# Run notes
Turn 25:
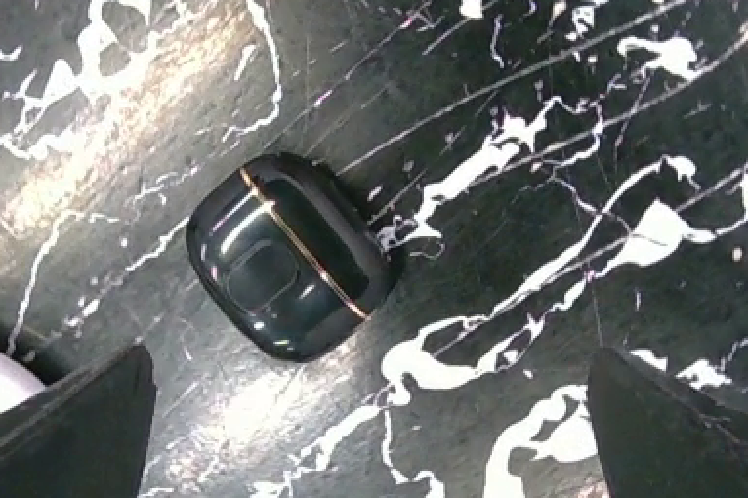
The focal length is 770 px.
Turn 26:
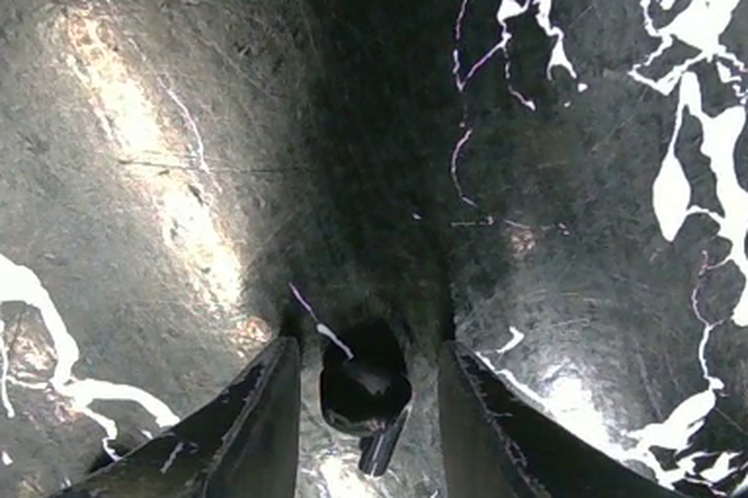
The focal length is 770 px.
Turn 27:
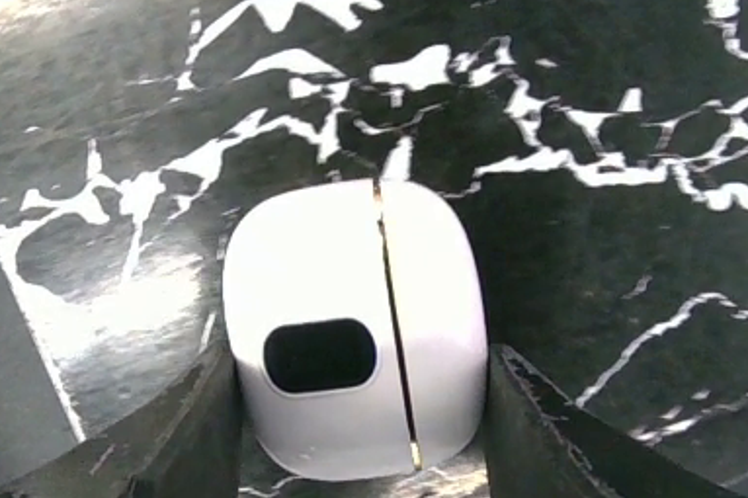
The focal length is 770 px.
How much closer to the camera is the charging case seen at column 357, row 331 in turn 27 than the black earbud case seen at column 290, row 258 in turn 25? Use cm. 7.1cm
